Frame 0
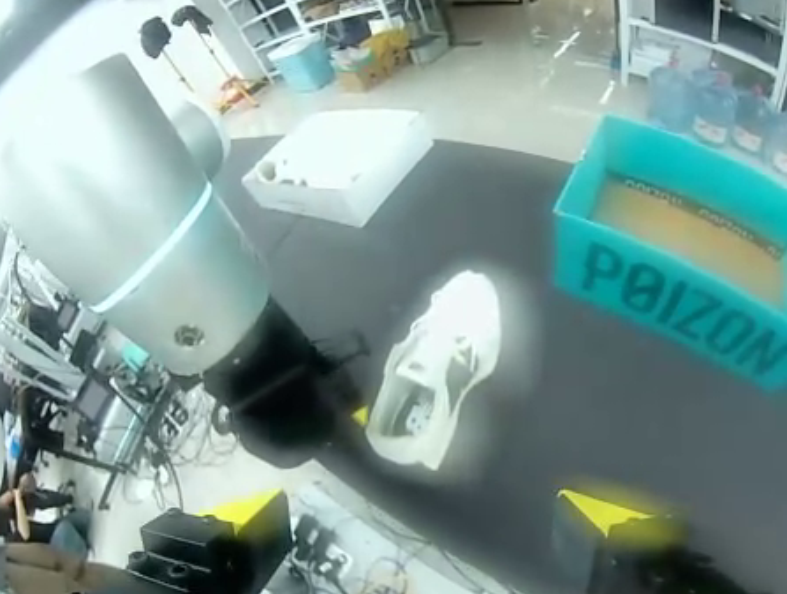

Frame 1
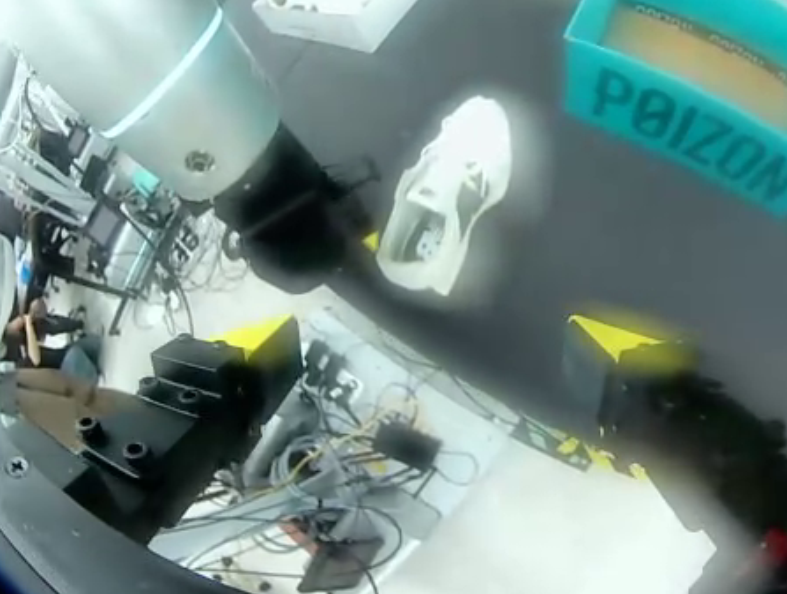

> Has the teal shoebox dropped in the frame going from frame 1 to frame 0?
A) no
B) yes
B
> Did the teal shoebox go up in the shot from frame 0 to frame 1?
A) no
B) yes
B
